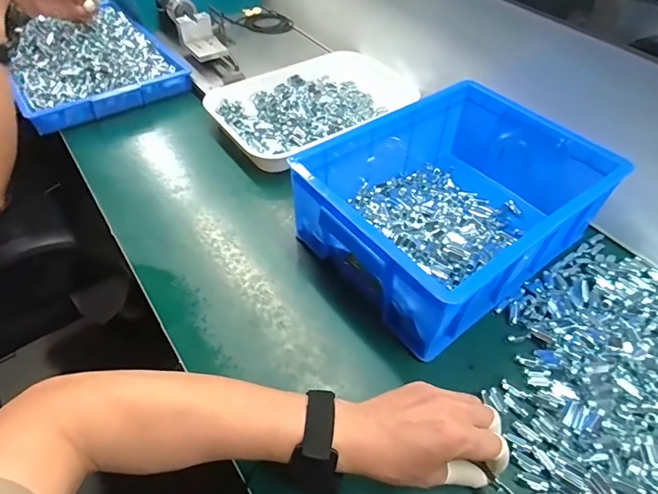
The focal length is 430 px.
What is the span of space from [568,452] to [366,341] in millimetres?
221

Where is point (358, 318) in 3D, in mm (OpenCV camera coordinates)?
(36, 87, 525)

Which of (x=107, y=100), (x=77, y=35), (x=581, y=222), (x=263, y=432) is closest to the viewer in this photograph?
(x=263, y=432)

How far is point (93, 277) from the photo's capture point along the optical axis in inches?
35.27

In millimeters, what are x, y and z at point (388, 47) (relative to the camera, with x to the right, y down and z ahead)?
(121, -404, 866)

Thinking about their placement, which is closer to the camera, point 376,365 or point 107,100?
point 376,365

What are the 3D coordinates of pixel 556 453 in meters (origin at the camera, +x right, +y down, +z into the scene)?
(0.216, 0.196, 0.406)

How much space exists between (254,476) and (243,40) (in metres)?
0.844

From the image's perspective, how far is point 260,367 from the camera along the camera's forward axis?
470 millimetres

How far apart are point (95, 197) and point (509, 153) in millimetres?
619

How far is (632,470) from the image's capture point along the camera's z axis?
1.264ft

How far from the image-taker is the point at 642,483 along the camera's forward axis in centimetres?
38.2

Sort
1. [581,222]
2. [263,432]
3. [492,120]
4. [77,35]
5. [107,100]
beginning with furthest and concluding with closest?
[77,35], [107,100], [492,120], [581,222], [263,432]

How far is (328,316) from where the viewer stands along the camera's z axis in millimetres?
521

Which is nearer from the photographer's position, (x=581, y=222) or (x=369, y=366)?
(x=369, y=366)

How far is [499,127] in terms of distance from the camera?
63.5 centimetres

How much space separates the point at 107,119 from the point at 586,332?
2.638ft

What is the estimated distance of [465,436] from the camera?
0.330m

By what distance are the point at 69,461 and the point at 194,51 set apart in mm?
770

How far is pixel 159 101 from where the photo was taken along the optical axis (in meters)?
0.812

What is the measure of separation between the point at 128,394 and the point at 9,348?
77.3cm

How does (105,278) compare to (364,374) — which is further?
(105,278)

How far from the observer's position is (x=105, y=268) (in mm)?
899
